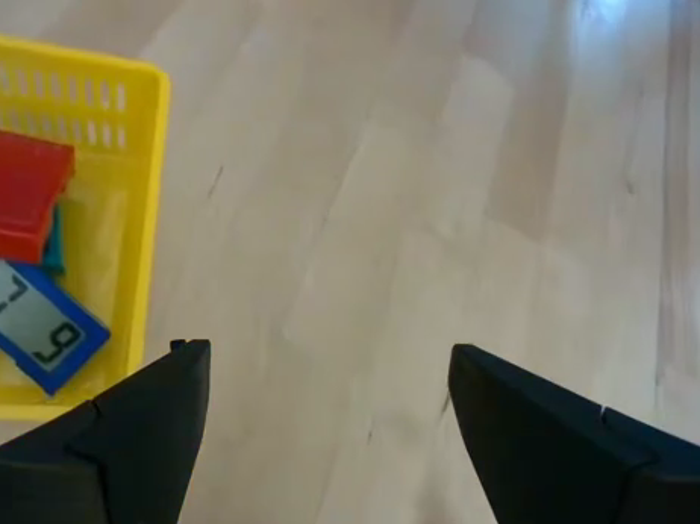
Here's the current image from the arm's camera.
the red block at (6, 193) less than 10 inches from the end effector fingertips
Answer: yes
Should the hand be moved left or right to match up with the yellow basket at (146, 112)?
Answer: left
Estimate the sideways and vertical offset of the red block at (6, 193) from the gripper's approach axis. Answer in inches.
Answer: 4.6 inches left / 0.9 inches up
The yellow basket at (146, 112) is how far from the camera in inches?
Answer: approx. 8.9 inches
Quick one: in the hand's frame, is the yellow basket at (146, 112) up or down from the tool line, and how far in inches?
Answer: 2.0 inches up
